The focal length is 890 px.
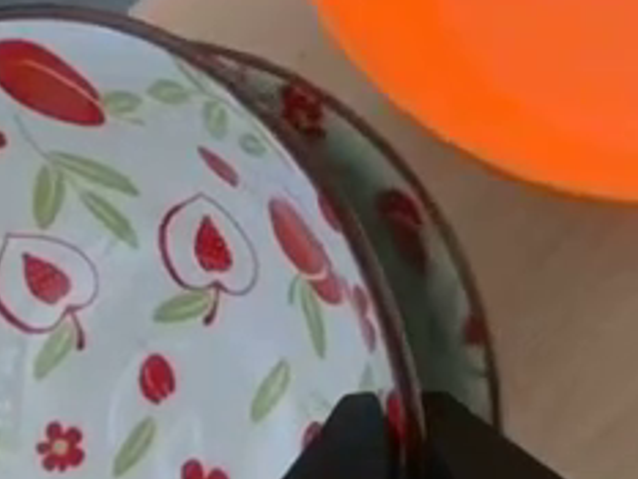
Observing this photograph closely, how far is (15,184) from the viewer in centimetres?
15.0

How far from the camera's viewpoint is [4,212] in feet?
0.500

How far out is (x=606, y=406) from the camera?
30.8 cm

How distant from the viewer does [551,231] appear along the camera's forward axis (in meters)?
0.315

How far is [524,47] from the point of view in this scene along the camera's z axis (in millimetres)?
161

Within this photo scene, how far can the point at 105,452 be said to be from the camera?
0.513 ft

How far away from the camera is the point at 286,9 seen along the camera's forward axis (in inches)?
8.50
